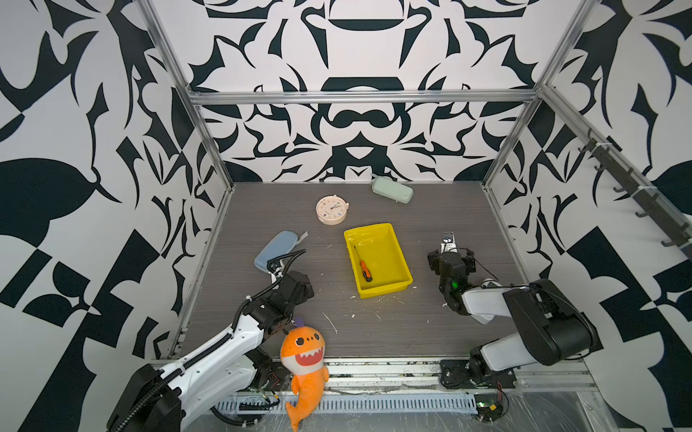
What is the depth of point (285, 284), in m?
0.65
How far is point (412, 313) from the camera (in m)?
0.88
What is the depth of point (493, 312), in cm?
58.9
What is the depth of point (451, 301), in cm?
70.2
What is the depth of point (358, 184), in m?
1.24
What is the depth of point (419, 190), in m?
1.24
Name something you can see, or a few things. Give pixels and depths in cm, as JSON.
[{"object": "orange black screwdriver", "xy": [368, 276], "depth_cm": 92.4}, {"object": "green glasses case", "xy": [404, 193], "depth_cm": 116.4}, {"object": "orange shark plush toy", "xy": [302, 348], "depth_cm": 72.2}, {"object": "yellow plastic bin", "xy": [378, 246], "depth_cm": 100.4}]
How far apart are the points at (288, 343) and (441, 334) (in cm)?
45.4
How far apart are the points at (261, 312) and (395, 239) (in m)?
0.52
